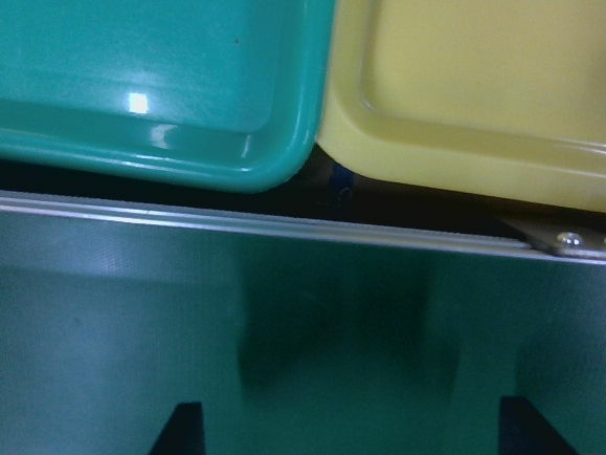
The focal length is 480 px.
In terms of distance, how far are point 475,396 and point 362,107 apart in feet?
0.37

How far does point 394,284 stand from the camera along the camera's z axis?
146 mm

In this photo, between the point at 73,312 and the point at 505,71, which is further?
the point at 505,71

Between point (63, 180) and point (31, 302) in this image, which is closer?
point (31, 302)

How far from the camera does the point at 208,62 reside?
0.20 metres

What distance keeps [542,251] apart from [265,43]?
128mm

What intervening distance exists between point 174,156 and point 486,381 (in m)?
0.13

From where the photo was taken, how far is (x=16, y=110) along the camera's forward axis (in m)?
0.20

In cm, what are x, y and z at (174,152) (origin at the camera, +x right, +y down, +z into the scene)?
(-4.8, -2.8, 18.2)

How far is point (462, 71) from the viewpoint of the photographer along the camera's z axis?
194 mm

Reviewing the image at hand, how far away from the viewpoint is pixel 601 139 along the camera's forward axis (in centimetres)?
19.6

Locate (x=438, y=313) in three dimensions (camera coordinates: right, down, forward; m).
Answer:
(0.041, 0.026, 0.147)

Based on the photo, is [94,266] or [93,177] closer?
[94,266]

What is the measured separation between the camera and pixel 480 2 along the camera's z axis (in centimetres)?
18.8

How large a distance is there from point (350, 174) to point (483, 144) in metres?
0.06

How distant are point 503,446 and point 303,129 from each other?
120 millimetres

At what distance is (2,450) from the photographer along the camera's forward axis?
16.9 centimetres

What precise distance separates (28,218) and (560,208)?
18.4cm

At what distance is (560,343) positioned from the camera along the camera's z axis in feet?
0.48

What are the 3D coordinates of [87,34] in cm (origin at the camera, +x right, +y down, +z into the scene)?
(-8.7, -7.8, 19.8)

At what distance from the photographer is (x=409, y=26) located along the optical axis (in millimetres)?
192
